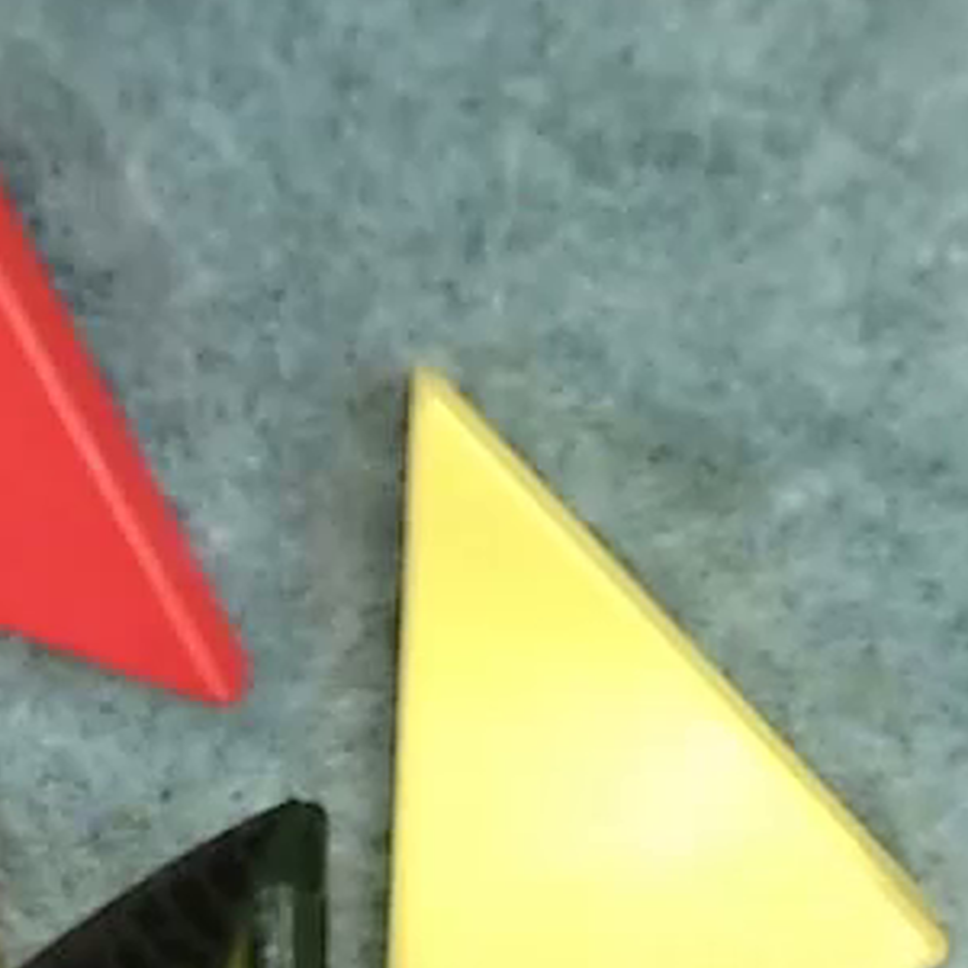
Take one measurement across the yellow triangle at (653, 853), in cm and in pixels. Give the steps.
True span ≈ 4.2 cm
Edges: (393, 843), (891, 864)
Apparent span = sqrt((891 - 393)^2 + (864 - 843)^2) = 498 px
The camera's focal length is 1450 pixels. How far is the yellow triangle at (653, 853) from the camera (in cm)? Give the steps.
Distance = focal length * true span / apparent span = 1450 * 4.2 / 498 = 12.2 cm
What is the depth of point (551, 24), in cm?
10.5
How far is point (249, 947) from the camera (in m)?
0.106
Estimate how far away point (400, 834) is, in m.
0.123
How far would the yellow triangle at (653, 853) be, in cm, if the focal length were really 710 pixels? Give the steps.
Distance = focal length * true span / apparent span = 710 * 4.2 / 498 = 6.0 cm
